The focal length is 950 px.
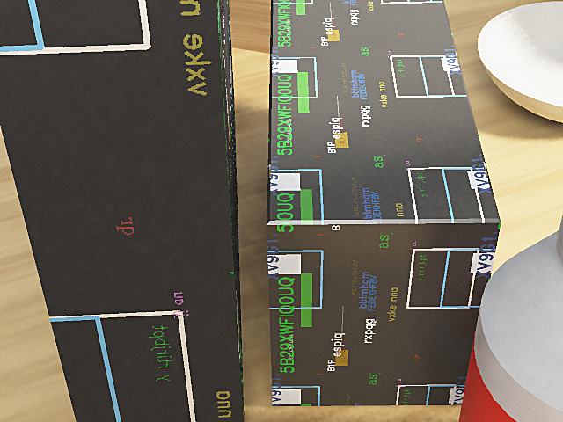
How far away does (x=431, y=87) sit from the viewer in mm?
286

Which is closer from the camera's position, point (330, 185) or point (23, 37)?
point (23, 37)

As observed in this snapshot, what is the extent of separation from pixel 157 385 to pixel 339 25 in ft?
0.433

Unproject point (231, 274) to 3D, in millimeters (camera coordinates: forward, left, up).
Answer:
(236, 12, -16)

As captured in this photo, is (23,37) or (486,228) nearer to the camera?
(23,37)

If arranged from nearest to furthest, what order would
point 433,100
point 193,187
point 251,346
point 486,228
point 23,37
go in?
point 23,37 → point 193,187 → point 486,228 → point 433,100 → point 251,346

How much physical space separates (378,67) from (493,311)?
110 millimetres

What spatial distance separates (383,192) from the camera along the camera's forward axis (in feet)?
0.819

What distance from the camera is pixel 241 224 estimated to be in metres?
0.355

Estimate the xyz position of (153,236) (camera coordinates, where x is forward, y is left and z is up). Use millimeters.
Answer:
(226, 30, -6)

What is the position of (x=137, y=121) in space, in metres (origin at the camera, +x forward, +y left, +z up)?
(0.204, 0.031, 0.019)

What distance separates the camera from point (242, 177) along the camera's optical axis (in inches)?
14.81

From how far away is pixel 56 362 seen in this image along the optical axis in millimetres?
306

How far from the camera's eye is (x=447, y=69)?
0.293m

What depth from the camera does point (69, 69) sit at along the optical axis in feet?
0.637

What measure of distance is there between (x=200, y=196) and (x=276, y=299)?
0.053m

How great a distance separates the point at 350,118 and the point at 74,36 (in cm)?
10.5

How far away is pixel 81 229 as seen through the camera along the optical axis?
0.223 metres

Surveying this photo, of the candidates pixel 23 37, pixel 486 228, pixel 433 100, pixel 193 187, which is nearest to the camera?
pixel 23 37

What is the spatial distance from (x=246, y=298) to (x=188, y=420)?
63 millimetres

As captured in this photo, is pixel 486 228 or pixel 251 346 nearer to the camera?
pixel 486 228

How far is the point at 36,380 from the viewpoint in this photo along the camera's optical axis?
30.1cm
